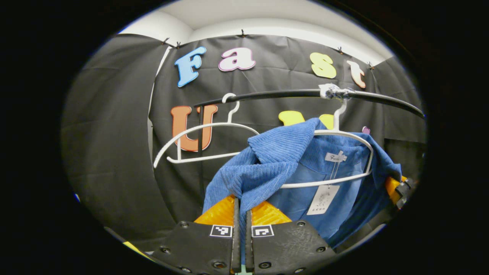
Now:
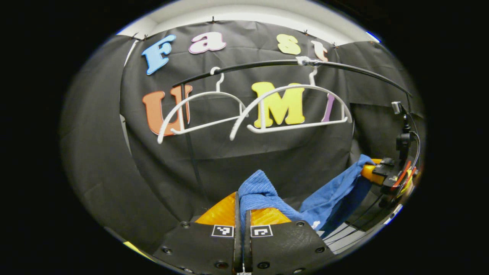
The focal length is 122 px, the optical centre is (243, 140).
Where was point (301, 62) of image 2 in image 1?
[324, 94]
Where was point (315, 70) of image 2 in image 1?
[344, 104]
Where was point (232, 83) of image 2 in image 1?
[258, 109]
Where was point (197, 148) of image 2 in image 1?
[212, 168]
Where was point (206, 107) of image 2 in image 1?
[228, 131]
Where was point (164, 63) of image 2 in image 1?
[194, 78]
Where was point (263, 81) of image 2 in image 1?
[292, 109]
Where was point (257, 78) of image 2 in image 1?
[285, 106]
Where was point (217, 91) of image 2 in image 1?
[229, 123]
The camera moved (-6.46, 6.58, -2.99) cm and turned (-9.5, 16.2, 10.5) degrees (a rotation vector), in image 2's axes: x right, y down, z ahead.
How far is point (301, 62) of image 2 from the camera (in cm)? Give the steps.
Match in image 1: (324, 94)
Lens distortion: too large to triangulate
Depth by eye ~ 18.9 cm
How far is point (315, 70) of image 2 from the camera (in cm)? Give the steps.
Match in image 1: (344, 104)
Lens distortion: too large to triangulate
Depth by eye ~ 19.9 cm
